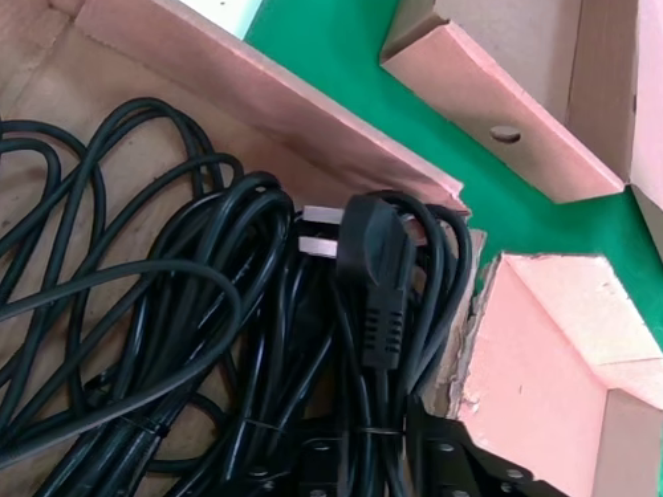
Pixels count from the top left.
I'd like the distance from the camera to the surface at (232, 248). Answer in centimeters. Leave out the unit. 19.7
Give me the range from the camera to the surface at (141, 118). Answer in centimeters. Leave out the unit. 21.6
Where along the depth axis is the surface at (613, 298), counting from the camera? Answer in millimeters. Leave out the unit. 281
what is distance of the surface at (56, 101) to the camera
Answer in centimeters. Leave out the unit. 20.2
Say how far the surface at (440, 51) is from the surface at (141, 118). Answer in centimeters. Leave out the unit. 15.3
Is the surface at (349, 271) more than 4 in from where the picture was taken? yes
